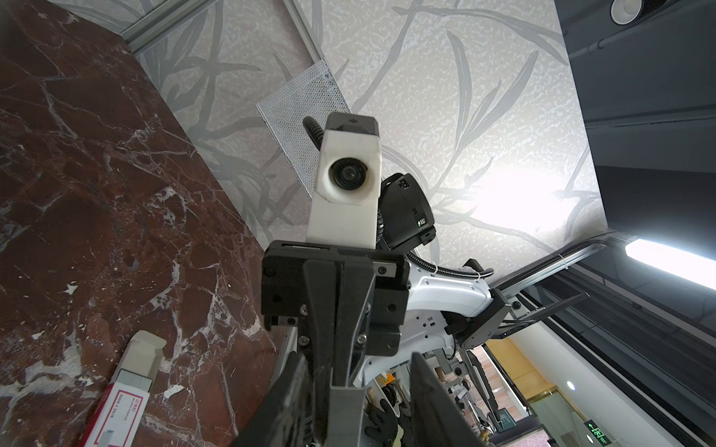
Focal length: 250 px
How far apart are the surface at (x=112, y=220) and the surface at (x=165, y=219) in real space, point to point? Report lengths in meters. Reply in plain English.

Measured point to point, the surface at (x=112, y=220) and the surface at (x=165, y=219) are 0.086 m apart.

How far away from the viewer does the surface at (x=149, y=294) sit? Report lengths in meters. Reply in plain English.

The distance between the lens and the surface at (x=149, y=294) is 0.342 m.

What's the camera depth reading for the surface at (x=233, y=183)? Report lengths in meters. Reply in plain English.

The surface at (x=233, y=183) is at a depth of 0.697 m.

